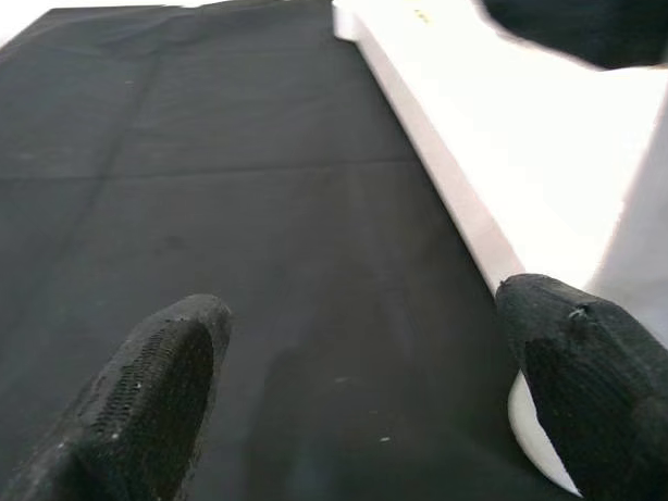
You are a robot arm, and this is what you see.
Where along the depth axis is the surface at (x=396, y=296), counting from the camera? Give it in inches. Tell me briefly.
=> The camera sees the surface at (x=396, y=296) at a depth of 8.3 inches.
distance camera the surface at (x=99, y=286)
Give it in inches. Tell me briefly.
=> The surface at (x=99, y=286) has a depth from the camera of 8.8 inches.
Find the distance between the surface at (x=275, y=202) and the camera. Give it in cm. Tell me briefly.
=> The range from the camera to the surface at (x=275, y=202) is 26.7 centimeters.
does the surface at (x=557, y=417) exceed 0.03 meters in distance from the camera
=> Yep
